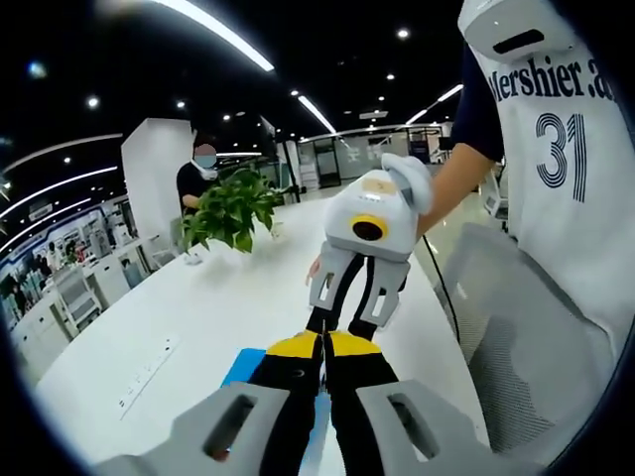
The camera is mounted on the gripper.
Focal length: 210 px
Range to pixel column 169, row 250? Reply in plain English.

Relative to the camera, pixel column 169, row 250 sits at a depth of 205 cm.

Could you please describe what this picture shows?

A wide-angle view from a gripper shows a white table in a large, brightly lit indoor space, with a person in a numbered jersey holding another gripper device on the right and a masked person standing in the background.

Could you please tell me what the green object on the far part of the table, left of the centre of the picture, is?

It is a leafy green plant.

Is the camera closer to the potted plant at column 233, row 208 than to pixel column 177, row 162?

Yes

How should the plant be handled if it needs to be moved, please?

Please support it from its base and move it gently, taking care not to pull or crush the leaves.

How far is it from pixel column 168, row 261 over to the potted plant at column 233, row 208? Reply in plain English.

A string stretched from pixel column 168, row 261 to the potted plant at column 233, row 208 would measure 218 cm.

